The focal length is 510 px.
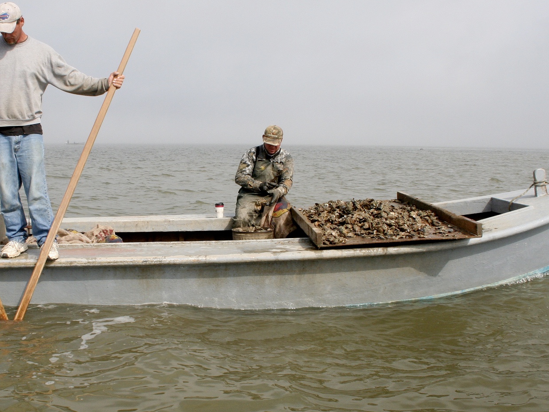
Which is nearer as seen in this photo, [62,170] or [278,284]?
[278,284]

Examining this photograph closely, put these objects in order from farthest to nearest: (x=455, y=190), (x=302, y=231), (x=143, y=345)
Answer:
(x=455, y=190), (x=302, y=231), (x=143, y=345)

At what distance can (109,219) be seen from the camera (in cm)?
606

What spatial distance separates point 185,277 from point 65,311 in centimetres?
120

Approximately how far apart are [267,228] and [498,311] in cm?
253

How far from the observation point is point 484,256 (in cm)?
555

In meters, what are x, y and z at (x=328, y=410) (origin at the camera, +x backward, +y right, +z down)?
(-3.46, 0.35, 1.37)

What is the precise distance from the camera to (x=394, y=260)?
5057 mm

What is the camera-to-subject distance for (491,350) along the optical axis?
4657mm

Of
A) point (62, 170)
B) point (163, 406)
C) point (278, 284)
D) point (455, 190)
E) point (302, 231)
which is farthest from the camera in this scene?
point (62, 170)

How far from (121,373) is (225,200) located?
1090 centimetres

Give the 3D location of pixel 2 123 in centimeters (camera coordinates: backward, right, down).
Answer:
(-404, -230, -70)

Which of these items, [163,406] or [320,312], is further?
[320,312]

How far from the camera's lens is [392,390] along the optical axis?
12.5 ft

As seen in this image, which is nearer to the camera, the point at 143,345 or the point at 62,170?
the point at 143,345

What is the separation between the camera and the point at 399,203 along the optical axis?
6.28 m

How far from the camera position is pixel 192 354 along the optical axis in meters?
4.05

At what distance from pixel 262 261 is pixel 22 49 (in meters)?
2.79

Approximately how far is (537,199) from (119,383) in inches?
219

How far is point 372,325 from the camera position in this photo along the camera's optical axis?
16.1ft

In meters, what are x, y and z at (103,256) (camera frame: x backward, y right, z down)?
(-4.52, -1.58, 0.46)

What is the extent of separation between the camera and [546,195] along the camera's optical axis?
7.02 m

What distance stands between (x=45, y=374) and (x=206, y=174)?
22.4 metres
